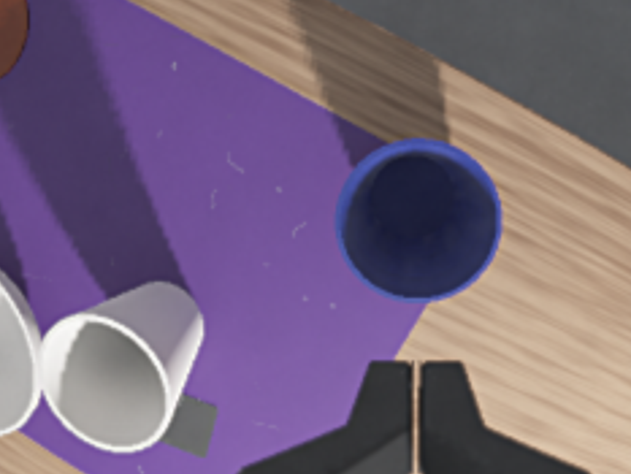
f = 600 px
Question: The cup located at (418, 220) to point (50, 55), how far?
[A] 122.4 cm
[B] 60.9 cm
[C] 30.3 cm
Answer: [C] 30.3 cm

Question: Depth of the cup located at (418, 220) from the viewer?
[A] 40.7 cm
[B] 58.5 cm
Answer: [A] 40.7 cm

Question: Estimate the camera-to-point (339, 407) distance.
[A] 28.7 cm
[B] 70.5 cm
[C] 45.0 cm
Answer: [C] 45.0 cm

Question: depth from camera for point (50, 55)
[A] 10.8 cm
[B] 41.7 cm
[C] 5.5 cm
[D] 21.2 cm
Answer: [B] 41.7 cm

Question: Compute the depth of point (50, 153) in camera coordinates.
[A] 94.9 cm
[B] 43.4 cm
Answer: [B] 43.4 cm

